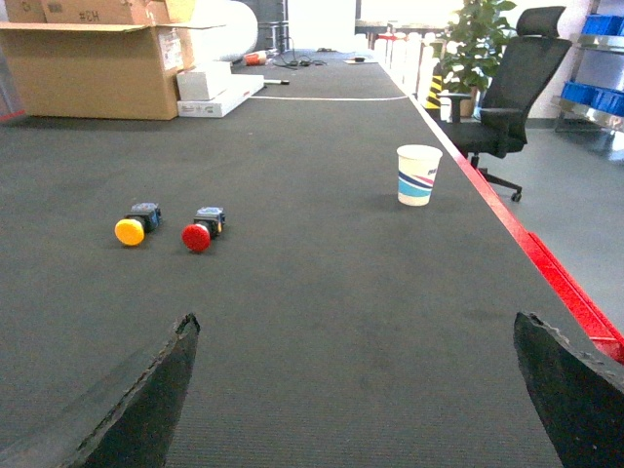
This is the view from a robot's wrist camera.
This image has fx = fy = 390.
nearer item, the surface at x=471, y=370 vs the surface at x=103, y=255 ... surface at x=471, y=370
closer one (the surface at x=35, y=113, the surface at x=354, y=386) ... surface at x=354, y=386
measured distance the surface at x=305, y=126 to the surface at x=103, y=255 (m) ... 0.73
